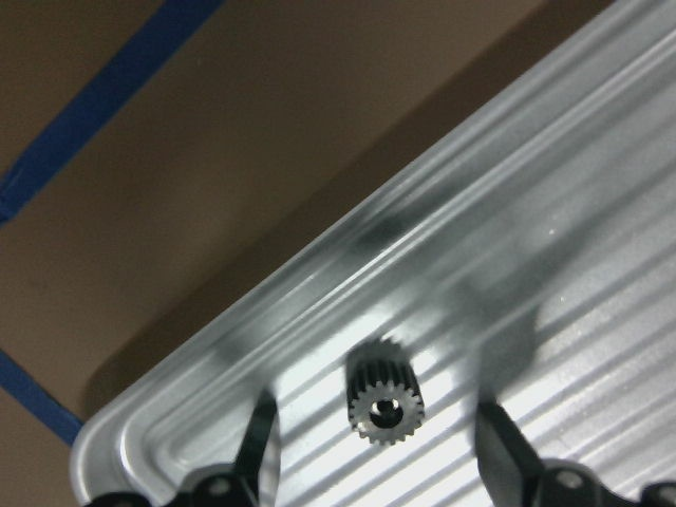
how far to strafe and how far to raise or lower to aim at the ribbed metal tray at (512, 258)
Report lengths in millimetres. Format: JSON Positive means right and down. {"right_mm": 37, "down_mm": -58}
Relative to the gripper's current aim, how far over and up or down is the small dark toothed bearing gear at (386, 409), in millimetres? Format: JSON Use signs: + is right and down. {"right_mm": 1, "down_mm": -15}
